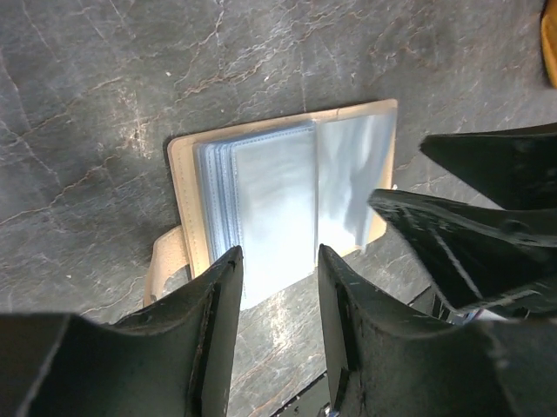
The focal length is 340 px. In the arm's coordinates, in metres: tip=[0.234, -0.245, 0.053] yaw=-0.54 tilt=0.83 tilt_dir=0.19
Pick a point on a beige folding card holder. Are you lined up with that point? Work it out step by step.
Beige folding card holder: pixel (183, 247)
Spot straight below the gripper: (240, 232)
Offset right in the image ≈ -0.025 m
Offset up in the image ≈ -0.005 m
Image right, in the arm's axes = (cos(yaw), sin(yaw)) = (cos(-0.54), sin(-0.54)) = (0.858, -0.514)
Image up, in the arm's axes = (-sin(yaw), cos(yaw)) = (0.514, 0.858)
Move = offset right · image right + offset up · image up = -0.025 · (0.858, -0.514) + (-0.005) · (0.514, 0.858) = (-0.024, 0.009) m
New position = tip + move = (0.234, -0.245) + (-0.024, 0.009) = (0.210, -0.236) m
Distance to move = √((-0.024)² + 0.009²) = 0.026 m
Lined up (within 0.02 m)? 0.026 ≥ 0.02, so no
